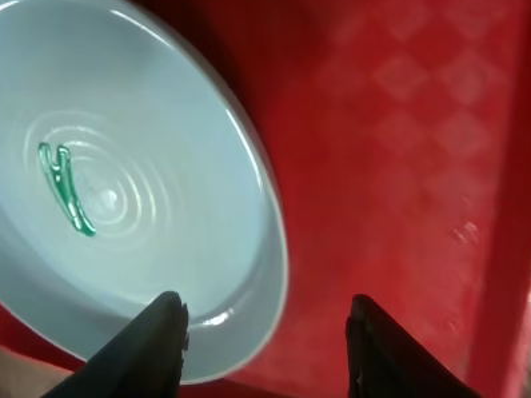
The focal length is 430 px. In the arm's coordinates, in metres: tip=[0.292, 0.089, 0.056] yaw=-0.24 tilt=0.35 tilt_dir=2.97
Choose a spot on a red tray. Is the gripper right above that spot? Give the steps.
Red tray: at (404, 35)
Spot straight below the gripper: (328, 179)
Gap right in the image: about 0.019 m
Gap up in the image: about 0.051 m
Image right, in the arm's axes = (cos(yaw), sin(yaw)) = (cos(-0.24), sin(-0.24)) = (0.971, -0.238)
Image up, in the arm's axes = (-sin(yaw), cos(yaw)) = (0.238, 0.971)
Move = gap right * image right + gap up * image up = 0.019 * (0.971, -0.238) + 0.051 * (0.238, 0.971) = (0.031, 0.045) m
Target = tip + move = (0.292, 0.089) + (0.031, 0.045) = (0.323, 0.134) m
Length of the move = sqrt(0.031^2 + 0.045^2) = 0.055 m
Lined up (within 0.02 m)? 0.055 >= 0.02, so no
